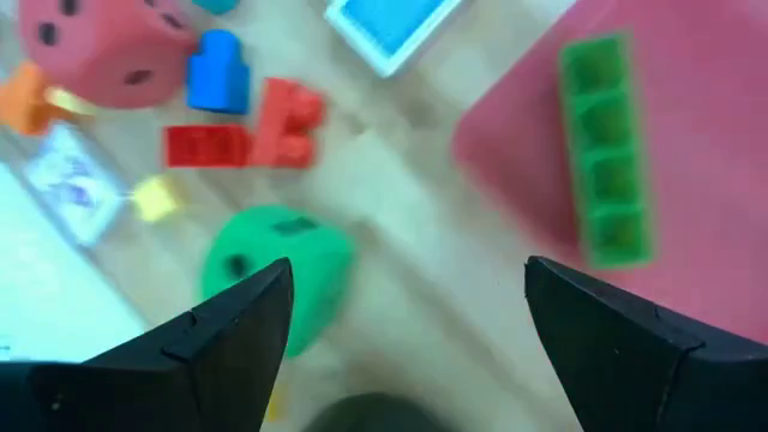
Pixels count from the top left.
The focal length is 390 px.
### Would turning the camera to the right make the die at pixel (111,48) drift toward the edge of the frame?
Yes

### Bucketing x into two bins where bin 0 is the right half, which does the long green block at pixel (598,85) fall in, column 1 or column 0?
Column 0

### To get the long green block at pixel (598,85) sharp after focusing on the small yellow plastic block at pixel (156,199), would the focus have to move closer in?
Yes

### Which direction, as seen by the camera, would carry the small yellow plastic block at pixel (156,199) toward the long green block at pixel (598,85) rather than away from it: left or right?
Right

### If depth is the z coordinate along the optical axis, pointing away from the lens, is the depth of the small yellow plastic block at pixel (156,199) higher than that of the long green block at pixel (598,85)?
Yes

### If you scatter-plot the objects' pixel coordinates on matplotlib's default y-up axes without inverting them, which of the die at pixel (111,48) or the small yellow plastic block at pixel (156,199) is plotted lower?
The die

